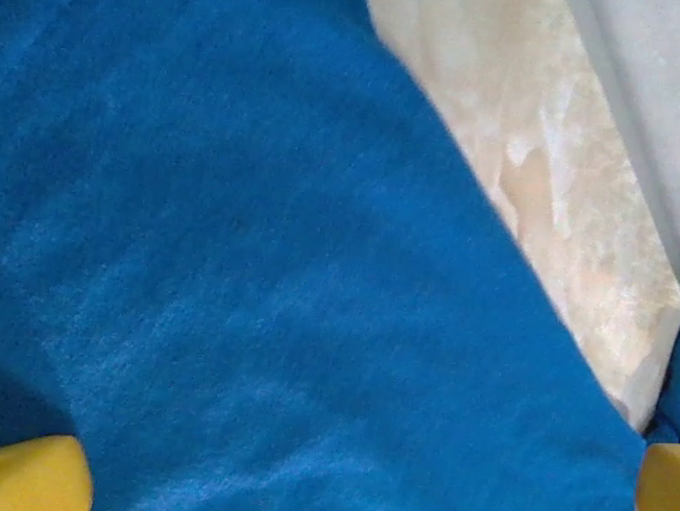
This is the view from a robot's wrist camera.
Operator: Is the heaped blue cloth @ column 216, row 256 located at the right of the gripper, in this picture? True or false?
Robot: False.
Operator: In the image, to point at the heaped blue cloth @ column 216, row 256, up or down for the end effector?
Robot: Up.
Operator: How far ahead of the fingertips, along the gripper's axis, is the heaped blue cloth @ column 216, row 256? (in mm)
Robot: Approx. 27 mm.
